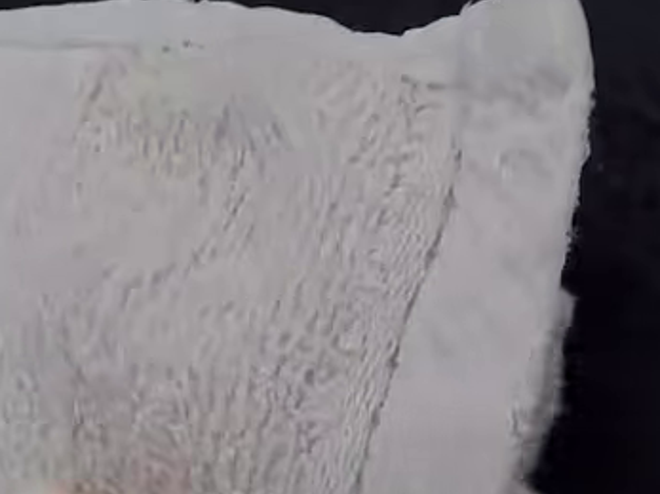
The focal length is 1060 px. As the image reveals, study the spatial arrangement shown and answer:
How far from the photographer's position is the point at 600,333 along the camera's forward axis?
12.4 cm

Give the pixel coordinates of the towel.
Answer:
[210, 289]

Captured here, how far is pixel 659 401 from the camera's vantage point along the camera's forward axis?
4.66 inches

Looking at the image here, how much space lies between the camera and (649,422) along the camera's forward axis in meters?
0.117

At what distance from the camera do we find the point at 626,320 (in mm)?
124

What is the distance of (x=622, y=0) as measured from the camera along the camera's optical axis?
142 mm

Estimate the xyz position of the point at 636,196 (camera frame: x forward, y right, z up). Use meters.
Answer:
(0.130, 0.040, 0.007)

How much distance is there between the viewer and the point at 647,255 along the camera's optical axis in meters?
0.126

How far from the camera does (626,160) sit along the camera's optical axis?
0.132 meters

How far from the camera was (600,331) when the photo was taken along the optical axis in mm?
124

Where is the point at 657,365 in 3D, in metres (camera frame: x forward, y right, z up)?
(0.120, 0.040, -0.014)
